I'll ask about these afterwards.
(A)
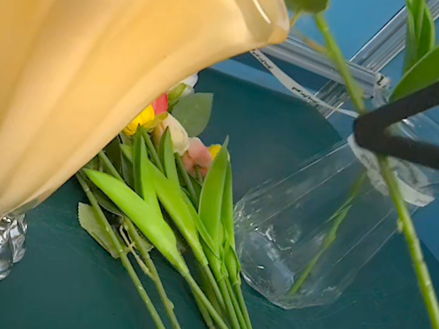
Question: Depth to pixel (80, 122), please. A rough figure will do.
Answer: 19 centimeters

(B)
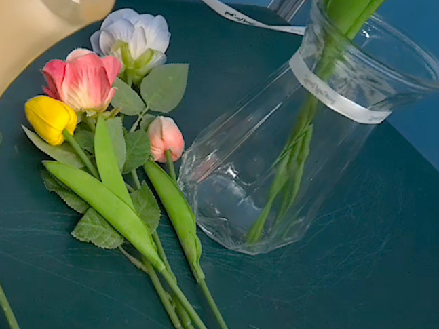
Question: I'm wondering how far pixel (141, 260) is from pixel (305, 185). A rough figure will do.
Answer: 12 centimeters

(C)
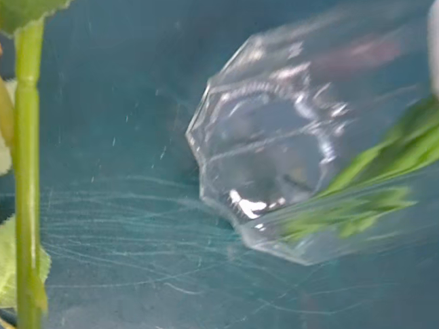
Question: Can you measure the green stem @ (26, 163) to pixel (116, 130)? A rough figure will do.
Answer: 17 centimeters

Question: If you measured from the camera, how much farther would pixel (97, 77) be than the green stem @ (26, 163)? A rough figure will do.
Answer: 17 centimeters

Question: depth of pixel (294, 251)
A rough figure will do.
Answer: 29 centimeters

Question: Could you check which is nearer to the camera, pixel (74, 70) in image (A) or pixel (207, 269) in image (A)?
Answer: pixel (74, 70) in image (A)

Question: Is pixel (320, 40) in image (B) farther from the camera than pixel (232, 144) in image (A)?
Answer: nope

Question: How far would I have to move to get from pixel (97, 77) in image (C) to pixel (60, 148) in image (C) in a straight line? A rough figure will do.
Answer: 4 centimeters

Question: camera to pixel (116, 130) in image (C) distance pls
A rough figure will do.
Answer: 26 centimeters

